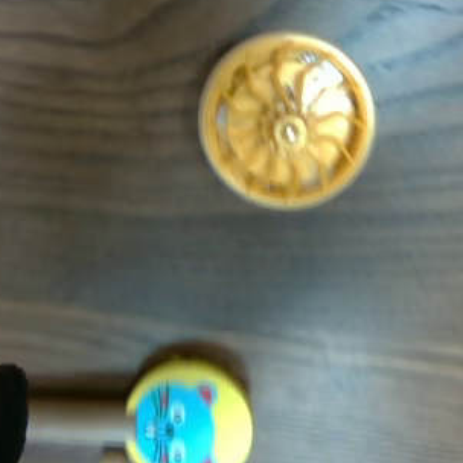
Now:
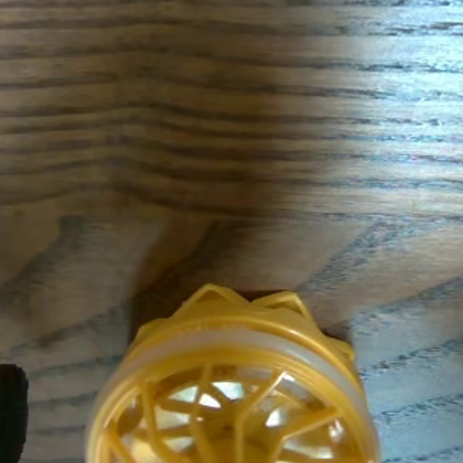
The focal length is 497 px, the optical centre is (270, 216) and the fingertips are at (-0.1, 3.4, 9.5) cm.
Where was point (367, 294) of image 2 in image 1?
[374, 53]
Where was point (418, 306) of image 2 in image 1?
[403, 66]
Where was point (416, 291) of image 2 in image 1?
[403, 55]
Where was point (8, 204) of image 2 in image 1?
out of view
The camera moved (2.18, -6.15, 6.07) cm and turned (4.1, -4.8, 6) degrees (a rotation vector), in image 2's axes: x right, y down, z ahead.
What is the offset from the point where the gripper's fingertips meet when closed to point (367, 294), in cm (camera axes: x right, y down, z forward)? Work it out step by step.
Match in image 1: (374, 53)
Lens distortion: small
Without the rotation = (374, 53) rotated by (-4.1, 4.8, -6) degrees = (400, 77)
Disparity in y = 77 − 294 = -217 px
Pixels from centre = 77 − 216 = -139 px
Depth = (focal length × move down − pixels from centre × move ahead) ÷ disparity = (497 × (-6.15) − (-139) × 6.07) ÷ (-217) = (-3056.55 − (-843.73)) ÷ (-217) = -2212.82 ÷ (-217) = 10.2 cm
Right of the camera = (x − centre x) × depth ÷ focal length = (367 − 270) × 10.2 ÷ 497 = 2.0 cm
Down from the camera = (y − centre y) × depth ÷ focal length = (294 − 216) × 10.2 ÷ 497 = 1.6 cm
From the fingertips = (right, down, depth) − fingertips = (2.0, 1.6, 10.2) − (-0.1, 3.4, 9.5) = (2.1, -1.8, 0.7) cm
Would the fingertips close on that exact spot? maybe
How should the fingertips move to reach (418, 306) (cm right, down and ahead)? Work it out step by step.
Match in image 1: (403, 66)
Lens distortion: small
Without the rotation = (403, 66) rotated by (-4.1, 4.8, -6) degrees = (431, 86)
Disparity in y = 86 − 306 = -220 px
Pixels from centre = 86 − 216 = -130 px
Depth = (focal length × move down − pixels from centre × move ahead) ÷ disparity = (497 × (-6.15) − (-130) × 6.07) ÷ (-220) = (-3056.55 − (-789.1)) ÷ (-220) = -2267.45 ÷ (-220) = 10.3 cm
Right of the camera = (x − centre x) × depth ÷ focal length = (418 − 270) × 10.3 ÷ 497 = 3.1 cm
Down from the camera = (y − centre y) × depth ÷ focal length = (306 − 216) × 10.3 ÷ 497 = 1.9 cm
From the fingertips = (right, down, depth) − fingertips = (3.1, 1.9, 10.3) − (-0.1, 3.4, 9.5) = (3.2, -1.5, 0.8) cm
Would the fingertips close on that exact spot? maybe
